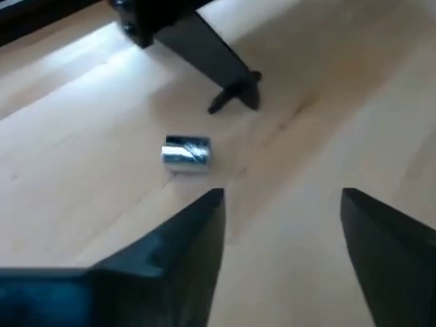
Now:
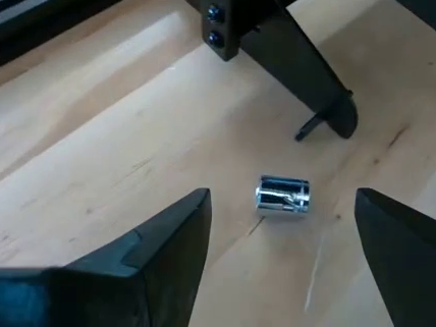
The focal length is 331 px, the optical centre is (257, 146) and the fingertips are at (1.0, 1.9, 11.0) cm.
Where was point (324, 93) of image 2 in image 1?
[231, 73]
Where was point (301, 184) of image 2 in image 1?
[200, 140]
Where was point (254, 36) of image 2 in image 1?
[169, 30]
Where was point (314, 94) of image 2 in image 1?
[223, 74]
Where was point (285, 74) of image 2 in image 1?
[197, 60]
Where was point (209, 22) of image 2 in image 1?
[122, 14]
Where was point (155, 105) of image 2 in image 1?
[86, 91]
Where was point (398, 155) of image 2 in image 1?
[303, 122]
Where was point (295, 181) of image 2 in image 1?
[197, 138]
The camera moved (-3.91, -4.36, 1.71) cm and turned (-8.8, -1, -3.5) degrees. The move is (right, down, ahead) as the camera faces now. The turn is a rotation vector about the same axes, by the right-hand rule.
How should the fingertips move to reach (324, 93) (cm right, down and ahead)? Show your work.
In image 1: (231, 73)
Lens distortion: small
Corrected for the turn = (231, 73) rotated by (8.8, 1, 3.5) degrees = (242, 16)
Shift in x = 242 − 324 = -82 px
Pixels from centre = 242 − 257 = -15 px
Depth = (focal length × move right − pixels from centre × move ahead) / shift = (331 × (-3.91) − (-15) × 1.71) / (-82) = (-1294.21 − (-25.65)) / (-82) = -1268.56 / (-82) = 15.5 cm
Right of the camera = (x − centre x) × depth / focal length = (324 − 257) × 15.5 / 331 = 3.1 cm
Down from the camera = (y − centre y) × depth / focal length = (93 − 146) × 15.5 / 331 = -2.5 cm
From the fingertips = (right, down, depth) − fingertips = (3.1, -2.5, 15.5) − (1.0, 1.9, 11.0) = (2.1, -4.4, 4.5) cm
Between the fingers? no
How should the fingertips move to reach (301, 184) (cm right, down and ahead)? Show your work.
In image 1: (200, 140)
Lens distortion: small
Corrected for the turn = (200, 140) rotated by (8.8, 1, 3.5) degrees = (207, 85)
Shift in y = 85 − 184 = -99 px
Pixels from centre = 85 − 146 = -61 px
Depth = (focal length × move down − pixels from centre × move ahead) / shift = (331 × (-4.36) − (-61) × 1.71) / (-99) = (-1443.16 − (-104.31)) / (-99) = -1338.85 / (-99) = 13.5 cm
Right of the camera = (x − centre x) × depth / focal length = (301 − 257) × 13.5 / 331 = 1.8 cm
Down from the camera = (y − centre y) × depth / focal length = (184 − 146) × 13.5 / 331 = 1.5 cm
From the fingertips = (right, down, depth) − fingertips = (1.8, 1.5, 13.5) − (1.0, 1.9, 11.0) = (0.8, -0.4, 2.5) cm
Between the fingers? no
